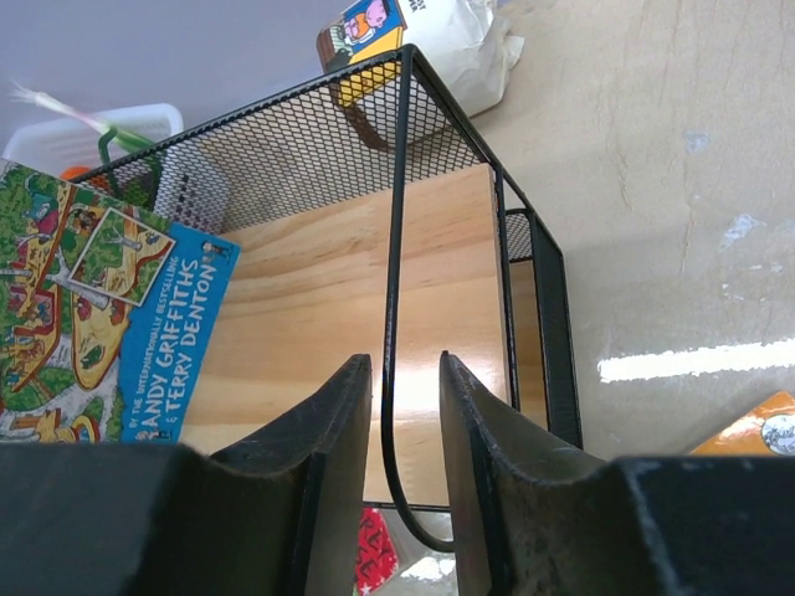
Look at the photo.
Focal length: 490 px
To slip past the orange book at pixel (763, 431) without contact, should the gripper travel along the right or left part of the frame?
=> Left.
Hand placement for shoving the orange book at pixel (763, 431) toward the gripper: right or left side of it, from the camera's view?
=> Right.
